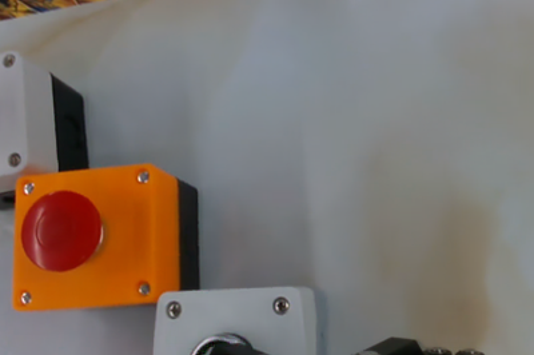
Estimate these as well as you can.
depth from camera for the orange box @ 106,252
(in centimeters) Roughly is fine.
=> 31cm
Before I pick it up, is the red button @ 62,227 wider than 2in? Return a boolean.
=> false
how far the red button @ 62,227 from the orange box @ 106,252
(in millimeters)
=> 26mm
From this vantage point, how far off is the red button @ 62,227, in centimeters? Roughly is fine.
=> 29cm
